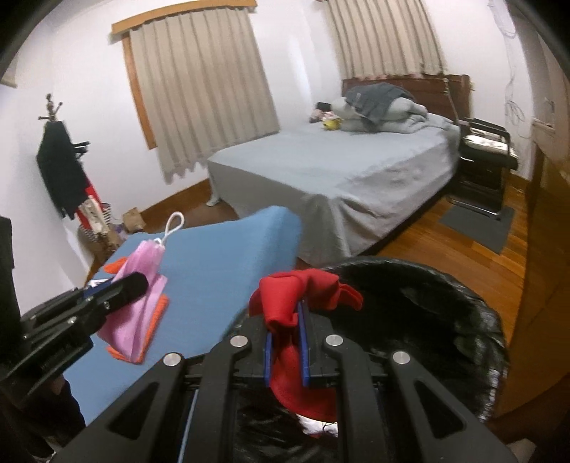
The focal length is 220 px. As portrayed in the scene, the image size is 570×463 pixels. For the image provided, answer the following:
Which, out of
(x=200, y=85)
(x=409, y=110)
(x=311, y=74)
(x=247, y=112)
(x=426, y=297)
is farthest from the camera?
(x=311, y=74)

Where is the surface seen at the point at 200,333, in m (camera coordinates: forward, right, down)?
(0.291, -0.127, 0.136)

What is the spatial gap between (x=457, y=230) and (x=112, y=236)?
9.367 feet

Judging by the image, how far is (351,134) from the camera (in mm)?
1553

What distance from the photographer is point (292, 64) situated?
2420 mm

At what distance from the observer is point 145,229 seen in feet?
7.114

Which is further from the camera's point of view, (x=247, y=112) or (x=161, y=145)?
(x=247, y=112)

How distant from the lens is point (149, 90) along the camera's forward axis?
161.6 cm

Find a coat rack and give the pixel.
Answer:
(61, 167)

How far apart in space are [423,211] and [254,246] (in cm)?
129.5

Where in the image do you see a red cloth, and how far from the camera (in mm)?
(303, 289), 112 mm

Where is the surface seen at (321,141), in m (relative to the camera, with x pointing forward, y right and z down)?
(1.426, 0.252, -0.716)

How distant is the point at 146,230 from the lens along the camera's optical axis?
2.125 meters

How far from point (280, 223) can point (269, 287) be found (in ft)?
1.428

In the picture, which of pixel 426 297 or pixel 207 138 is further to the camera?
pixel 207 138

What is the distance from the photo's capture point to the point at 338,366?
0.069 meters

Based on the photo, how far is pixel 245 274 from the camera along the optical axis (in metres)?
0.381

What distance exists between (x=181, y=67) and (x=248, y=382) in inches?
112.36

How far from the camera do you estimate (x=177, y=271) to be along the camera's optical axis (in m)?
0.435
